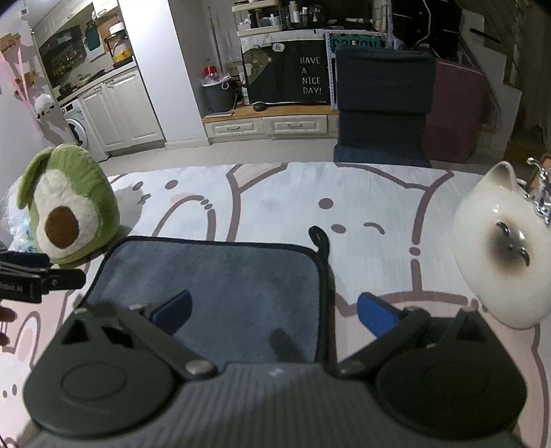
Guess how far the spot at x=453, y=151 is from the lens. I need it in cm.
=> About 143.6 cm from the camera.
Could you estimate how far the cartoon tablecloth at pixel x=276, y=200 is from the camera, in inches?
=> I'd estimate 13.6 in.
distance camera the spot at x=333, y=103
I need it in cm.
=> It's roughly 164.5 cm from the lens.
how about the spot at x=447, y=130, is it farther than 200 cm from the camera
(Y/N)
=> N
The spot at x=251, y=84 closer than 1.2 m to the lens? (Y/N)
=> N
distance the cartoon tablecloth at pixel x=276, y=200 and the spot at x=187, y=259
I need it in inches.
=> That's roughly 5.5 in.
